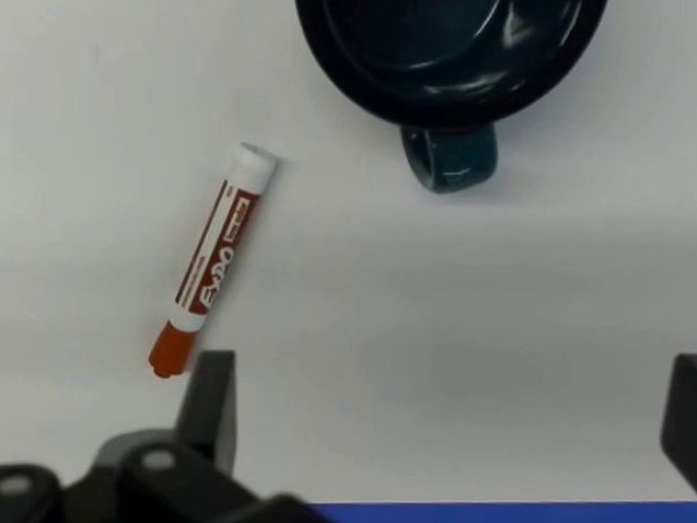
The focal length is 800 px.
What depth does the camera see the marker seen at (213, 262) at? Answer in millimeters. Format: JSON
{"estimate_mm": 365}
depth from camera for the spot at (251, 239)
Answer in millimeters. Format: JSON
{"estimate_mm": 379}
Give me the range from the camera to the spot at (211, 397). Answer in millimeters. Format: JSON
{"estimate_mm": 134}
dist the spot at (378, 504) to the spot at (251, 239)? Answer in millimeters. Format: JSON
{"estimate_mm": 169}
